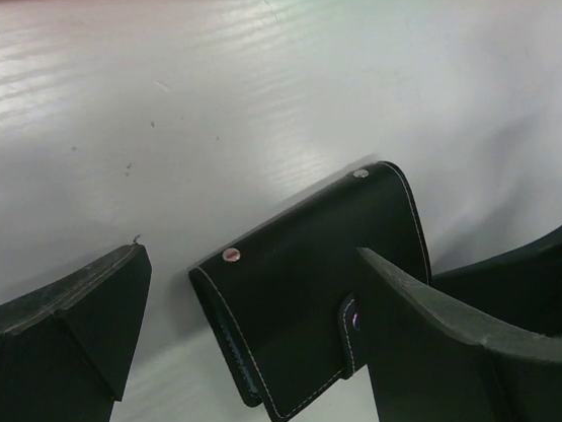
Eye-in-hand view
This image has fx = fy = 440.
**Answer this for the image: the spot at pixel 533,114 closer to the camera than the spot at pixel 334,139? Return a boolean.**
False

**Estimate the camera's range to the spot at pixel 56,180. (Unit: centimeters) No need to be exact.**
Close to 14 cm.

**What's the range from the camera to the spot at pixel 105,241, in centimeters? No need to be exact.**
15 cm, roughly.

